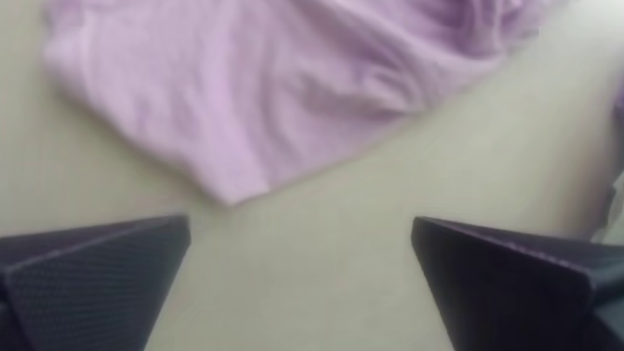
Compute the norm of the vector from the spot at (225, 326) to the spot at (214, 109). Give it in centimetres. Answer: 12.1 cm
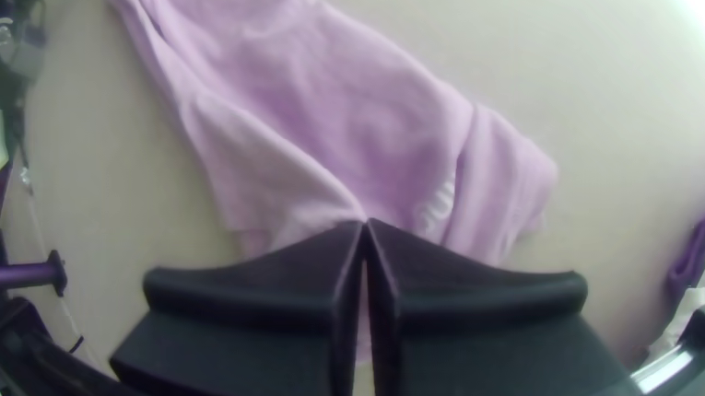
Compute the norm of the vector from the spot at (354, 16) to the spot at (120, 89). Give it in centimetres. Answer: 22.7 cm
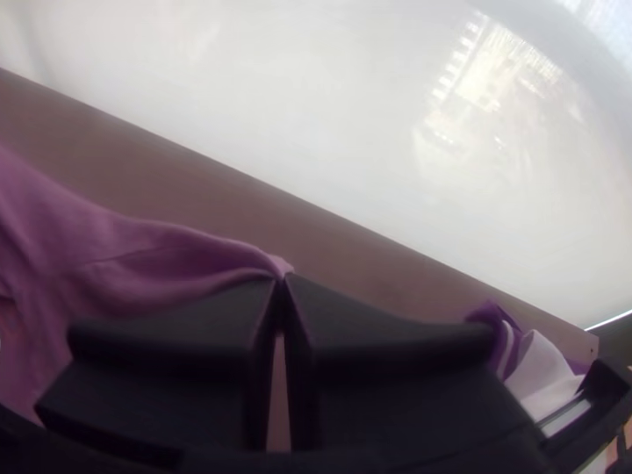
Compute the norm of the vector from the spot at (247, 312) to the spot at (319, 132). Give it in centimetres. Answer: 20.4 cm
